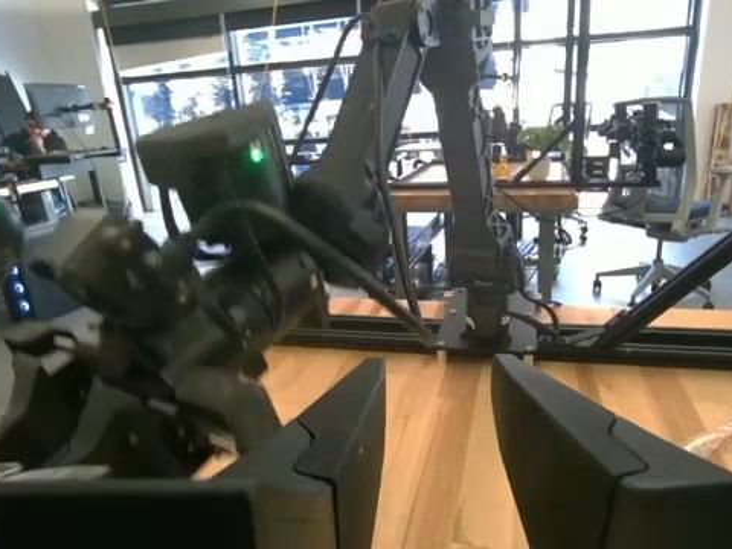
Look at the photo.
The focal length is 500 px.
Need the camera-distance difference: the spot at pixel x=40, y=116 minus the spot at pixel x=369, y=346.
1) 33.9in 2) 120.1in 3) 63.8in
2)
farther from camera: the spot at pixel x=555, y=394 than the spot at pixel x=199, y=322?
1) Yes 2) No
2)
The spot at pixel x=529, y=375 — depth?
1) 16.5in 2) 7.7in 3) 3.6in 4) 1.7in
3)
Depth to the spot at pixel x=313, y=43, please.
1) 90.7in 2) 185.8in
2)
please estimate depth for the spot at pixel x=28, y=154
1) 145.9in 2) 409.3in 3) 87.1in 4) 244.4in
1)
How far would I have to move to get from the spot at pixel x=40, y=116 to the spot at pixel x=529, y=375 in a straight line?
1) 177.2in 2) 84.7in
1)
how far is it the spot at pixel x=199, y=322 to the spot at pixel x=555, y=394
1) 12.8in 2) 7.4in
2)
